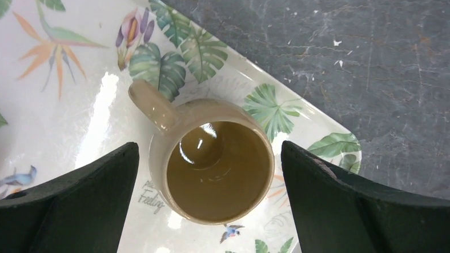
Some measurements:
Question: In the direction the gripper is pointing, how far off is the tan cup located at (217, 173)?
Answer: The tan cup located at (217, 173) is 25 mm ahead.

